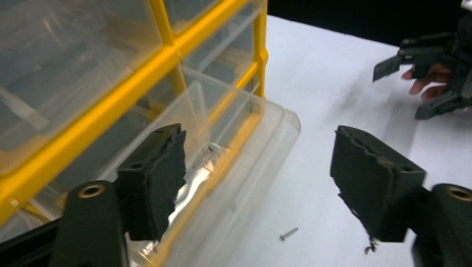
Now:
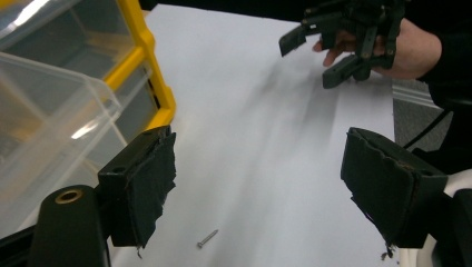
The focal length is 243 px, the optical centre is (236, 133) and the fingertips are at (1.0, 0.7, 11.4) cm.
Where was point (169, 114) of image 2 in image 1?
[259, 119]
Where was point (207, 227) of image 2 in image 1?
[288, 224]
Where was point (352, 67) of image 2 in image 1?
[449, 104]
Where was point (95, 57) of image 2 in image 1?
[217, 67]
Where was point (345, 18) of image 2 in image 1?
[446, 54]
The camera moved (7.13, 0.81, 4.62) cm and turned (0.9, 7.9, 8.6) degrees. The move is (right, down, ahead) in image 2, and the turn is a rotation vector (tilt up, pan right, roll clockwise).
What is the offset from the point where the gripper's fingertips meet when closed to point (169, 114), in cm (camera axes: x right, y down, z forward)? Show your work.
Match in image 1: (259, 119)
Lens distortion: small
Without the rotation = (259, 119) rotated by (-0.9, -7.9, -8.6) degrees = (223, 122)
Disparity in x = 223 - 169 = 54 px
Pixels from centre = 223 - 236 = -13 px
Depth = (focal length * move right - pixels from centre * move ahead) / disparity = (243 * 7.13 - (-13) * 4.62) / 54 = (1732.59 - (-60.06)) / 54 = 1792.65 / 54 = 33.2 cm
Right of the camera = (x - centre x) * depth / focal length = (169 - 236) * 33.2 / 243 = -9.2 cm
Down from the camera = (y - centre y) * depth / focal length = (114 - 133) * 33.2 / 243 = -2.6 cm
Offset = (right, down, depth) - fingertips = (-9.2, -2.6, 33.2) - (1.0, 0.7, 11.4) = (-10.2, -3.3, 21.8) cm
Between the fingers? no
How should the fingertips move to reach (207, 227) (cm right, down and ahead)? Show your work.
Match in image 1: (288, 224)
Lens distortion: small
Without the rotation = (288, 224) rotated by (-0.9, -7.9, -8.6) degrees = (267, 220)
Disparity in x = 267 - 207 = 60 px
Pixels from centre = 267 - 236 = 31 px
Depth = (focal length * move right - pixels from centre * move ahead) / disparity = (243 * 7.13 - 31 * 4.62) / 60 = (1732.59 - 143.22) / 60 = 1589.37 / 60 = 26.5 cm
Right of the camera: about -3.2 cm
Down from the camera: about 10.4 cm
Offset = (right, down, depth) - fingertips = (-3.2, 10.4, 26.5) - (1.0, 0.7, 11.4) = (-4.2, 9.7, 15.1) cm
Between the fingers? no
